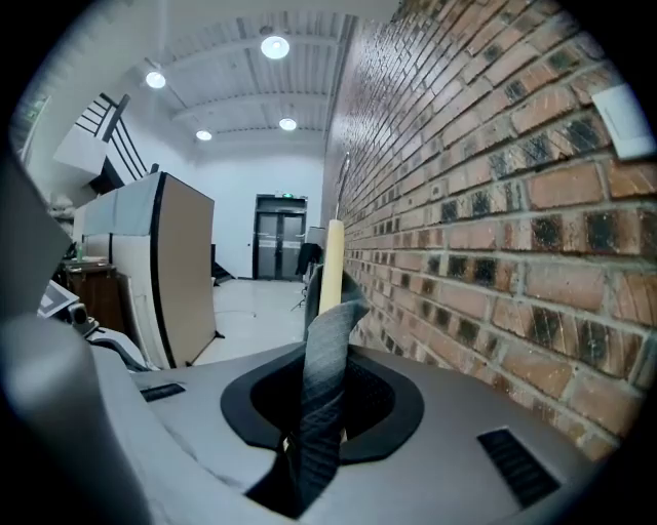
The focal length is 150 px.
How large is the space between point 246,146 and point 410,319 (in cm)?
789.2

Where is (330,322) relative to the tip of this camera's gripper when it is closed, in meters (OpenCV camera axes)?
(0.008, -0.014, -0.014)

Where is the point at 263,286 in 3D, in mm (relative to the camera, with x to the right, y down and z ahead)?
(-2229, 916, 5024)

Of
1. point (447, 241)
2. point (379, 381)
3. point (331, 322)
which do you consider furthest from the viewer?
point (447, 241)

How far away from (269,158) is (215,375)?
7.18 metres

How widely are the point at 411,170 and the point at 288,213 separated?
574.7 centimetres

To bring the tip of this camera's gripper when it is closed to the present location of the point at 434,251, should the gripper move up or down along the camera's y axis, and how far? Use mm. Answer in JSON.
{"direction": "up", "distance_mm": 74}

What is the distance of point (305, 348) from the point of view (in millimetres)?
93

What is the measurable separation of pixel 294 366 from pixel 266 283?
589.6 centimetres

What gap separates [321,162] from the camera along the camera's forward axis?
5.57 meters

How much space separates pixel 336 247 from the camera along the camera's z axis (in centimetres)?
11.3

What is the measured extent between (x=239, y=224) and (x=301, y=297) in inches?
157.70

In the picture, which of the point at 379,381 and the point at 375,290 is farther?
the point at 375,290

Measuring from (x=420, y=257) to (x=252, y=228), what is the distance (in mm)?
6277

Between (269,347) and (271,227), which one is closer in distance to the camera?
(269,347)

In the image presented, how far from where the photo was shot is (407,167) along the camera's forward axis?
19.00 inches

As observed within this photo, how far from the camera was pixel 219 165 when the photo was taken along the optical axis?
206.04 inches

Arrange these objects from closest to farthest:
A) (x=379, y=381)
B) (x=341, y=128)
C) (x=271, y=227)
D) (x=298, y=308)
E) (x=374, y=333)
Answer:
1. (x=379, y=381)
2. (x=374, y=333)
3. (x=341, y=128)
4. (x=298, y=308)
5. (x=271, y=227)

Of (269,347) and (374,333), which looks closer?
(374,333)

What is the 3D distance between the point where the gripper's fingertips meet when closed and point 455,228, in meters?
0.37

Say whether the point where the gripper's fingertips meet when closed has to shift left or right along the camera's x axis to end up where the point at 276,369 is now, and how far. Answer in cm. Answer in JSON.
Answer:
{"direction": "left", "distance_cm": 1.9}

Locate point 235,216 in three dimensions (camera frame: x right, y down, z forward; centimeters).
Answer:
(-371.2, -171.8, 554.4)

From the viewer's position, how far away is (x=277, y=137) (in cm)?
533.8

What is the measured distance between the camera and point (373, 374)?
6.6cm

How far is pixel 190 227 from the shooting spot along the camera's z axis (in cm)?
132.6

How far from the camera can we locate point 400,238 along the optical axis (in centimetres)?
52.8

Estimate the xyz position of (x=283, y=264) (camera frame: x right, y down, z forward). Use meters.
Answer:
(-1.741, 0.164, 5.888)
